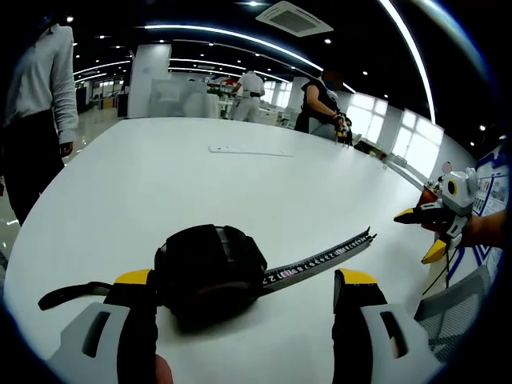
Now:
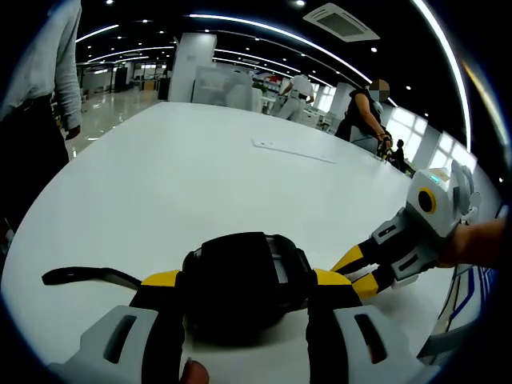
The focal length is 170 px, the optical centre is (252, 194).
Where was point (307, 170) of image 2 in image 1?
[266, 167]
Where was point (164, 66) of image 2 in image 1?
[121, 81]
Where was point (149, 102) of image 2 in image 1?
[109, 121]
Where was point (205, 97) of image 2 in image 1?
[162, 109]
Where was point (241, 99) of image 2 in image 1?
[197, 107]
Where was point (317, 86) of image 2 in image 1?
[273, 83]
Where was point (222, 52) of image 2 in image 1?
[177, 61]
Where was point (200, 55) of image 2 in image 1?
[156, 67]
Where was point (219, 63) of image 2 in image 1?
[175, 73]
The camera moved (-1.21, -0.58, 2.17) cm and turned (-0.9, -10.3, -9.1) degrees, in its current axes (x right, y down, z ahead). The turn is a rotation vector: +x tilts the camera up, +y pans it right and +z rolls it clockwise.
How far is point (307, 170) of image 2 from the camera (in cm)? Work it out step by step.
In image 1: (266, 167)
Lens distortion: small
Corrected for the turn = (266, 167) rotated by (0.9, 10.3, 9.1) degrees = (302, 168)
Parallax in x = 302 − 307 = -5 px, too small to triangulate
Estimated depth ≈ 41.0 cm
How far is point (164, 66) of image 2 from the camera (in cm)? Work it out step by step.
In image 1: (121, 81)
Lens distortion: too large to triangulate
Estimated depth ≈ 348.5 cm
